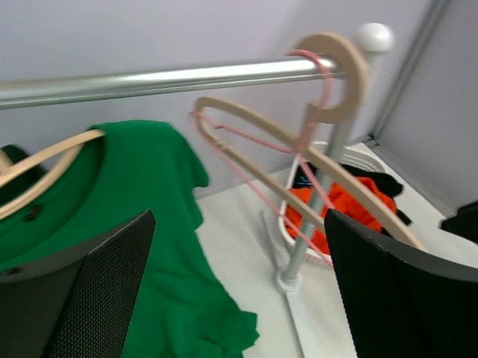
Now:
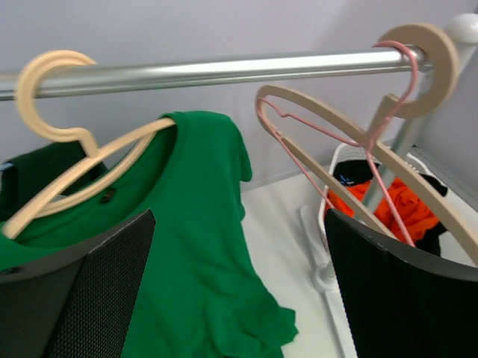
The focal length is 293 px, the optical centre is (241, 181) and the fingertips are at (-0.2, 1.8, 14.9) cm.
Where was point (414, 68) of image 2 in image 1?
[326, 77]
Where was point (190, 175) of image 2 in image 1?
[129, 186]
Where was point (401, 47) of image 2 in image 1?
[310, 56]
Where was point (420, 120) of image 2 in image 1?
[345, 123]
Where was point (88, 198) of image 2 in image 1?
[7, 216]
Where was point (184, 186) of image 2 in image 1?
[124, 198]
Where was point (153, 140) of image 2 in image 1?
[81, 152]
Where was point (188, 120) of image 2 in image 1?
[119, 131]
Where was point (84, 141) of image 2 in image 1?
out of view
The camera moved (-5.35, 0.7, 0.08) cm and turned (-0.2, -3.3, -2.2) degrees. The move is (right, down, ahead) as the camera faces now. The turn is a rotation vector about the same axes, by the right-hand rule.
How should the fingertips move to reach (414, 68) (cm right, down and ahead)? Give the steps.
Same point in image 1: (326, 77)
Lens distortion: small
Without the rotation = (326, 77) rotated by (0.2, 3.3, 2.2) degrees = (349, 78)
Parallax in x = 349 - 414 = -65 px
Pixels from centre = 349 - 241 = 108 px
Depth = (focal length × move right - pixels from centre × move ahead) / parallax = (293 × (-5.35) - 108 × 0.08) / (-65) = (-1567.55 - 8.64) / (-65) = -1576.19 / (-65) = 24.2 cm
Right of the camera ≈ 14.5 cm
Down from the camera ≈ -9.5 cm
From the fingertips = (right, down, depth) - fingertips = (14.5, -9.5, 24.2) - (-0.2, 1.8, 14.9) = (14.7, -11.3, 9.3) cm
Between the fingers? no
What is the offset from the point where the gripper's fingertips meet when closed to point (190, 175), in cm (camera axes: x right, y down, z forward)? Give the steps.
Same point in image 1: (129, 186)
Lens distortion: small
Without the rotation = (129, 186) rotated by (0.2, 3.3, 2.2) degrees = (148, 181)
Parallax in x = 148 - 190 = -42 px
Pixels from centre = 148 - 241 = -93 px
Depth = (focal length × move right - pixels from centre × move ahead) / parallax = (293 × (-5.35) - (-93) × 0.08) / (-42) = (-1567.55 - (-7.44)) / (-42) = -1560.11 / (-42) = 37.1 cm
Right of the camera = (x - centre x) × depth / focal length = (190 - 241) × 37.1 / 293 = -6.5 cm
Down from the camera = (y - centre y) × depth / focal length = (175 - 181) × 37.1 / 293 = -0.8 cm
From the fingertips = (right, down, depth) - fingertips = (-6.5, -0.8, 37.1) - (-0.2, 1.8, 14.9) = (-6.3, -2.6, 22.2) cm
Between the fingers? no
